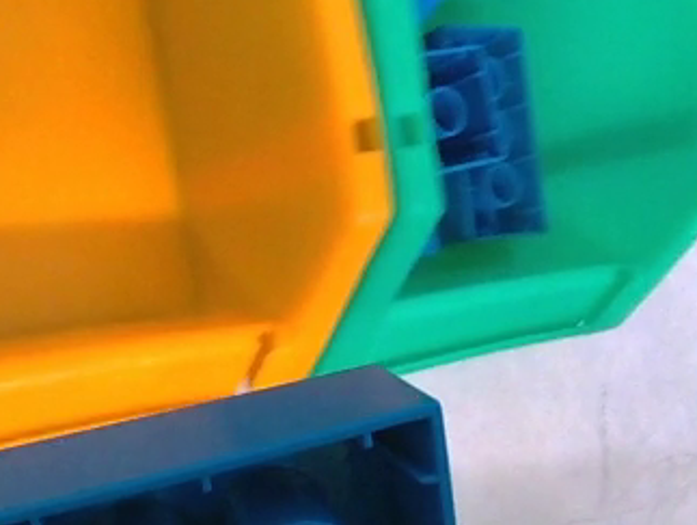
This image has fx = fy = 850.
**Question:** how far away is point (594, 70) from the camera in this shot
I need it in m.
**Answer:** 0.267

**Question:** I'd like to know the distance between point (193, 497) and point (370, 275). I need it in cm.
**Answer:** 10.1

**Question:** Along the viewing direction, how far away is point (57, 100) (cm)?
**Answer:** 21.1

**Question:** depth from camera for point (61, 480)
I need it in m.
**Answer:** 0.076

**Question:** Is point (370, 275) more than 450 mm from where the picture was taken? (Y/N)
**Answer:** N

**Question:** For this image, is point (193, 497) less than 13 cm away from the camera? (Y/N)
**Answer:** Y

